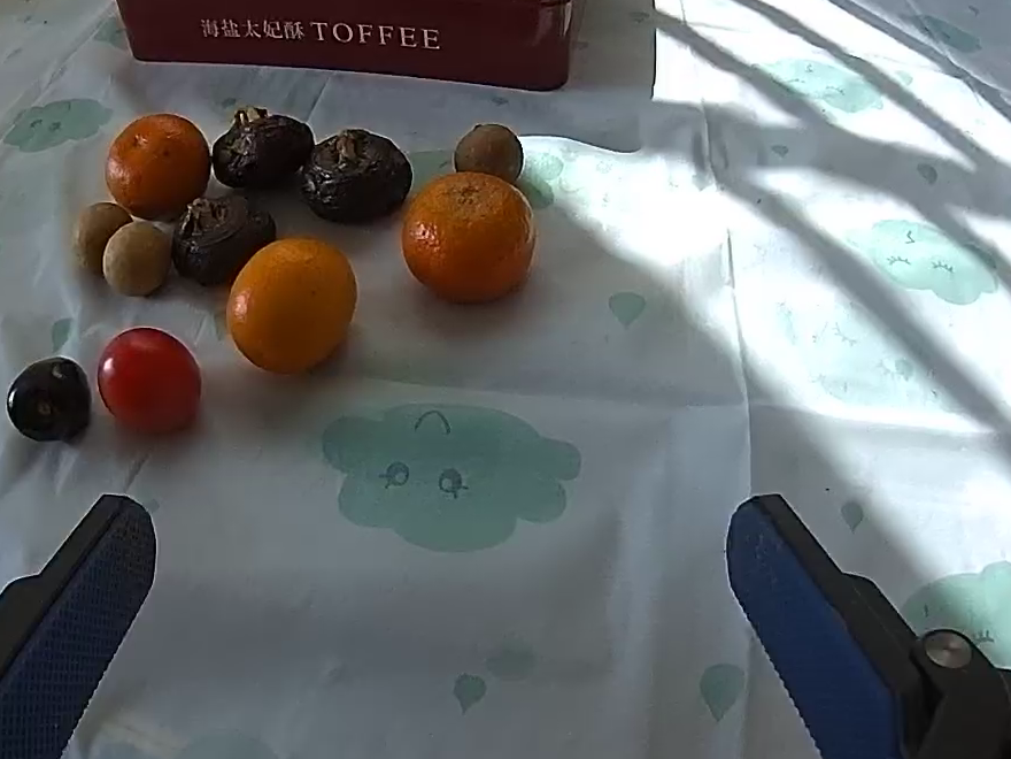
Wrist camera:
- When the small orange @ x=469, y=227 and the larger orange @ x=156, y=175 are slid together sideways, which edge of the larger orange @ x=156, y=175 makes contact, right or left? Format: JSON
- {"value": "right"}
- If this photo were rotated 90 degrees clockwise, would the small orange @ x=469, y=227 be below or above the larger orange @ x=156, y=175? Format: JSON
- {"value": "below"}
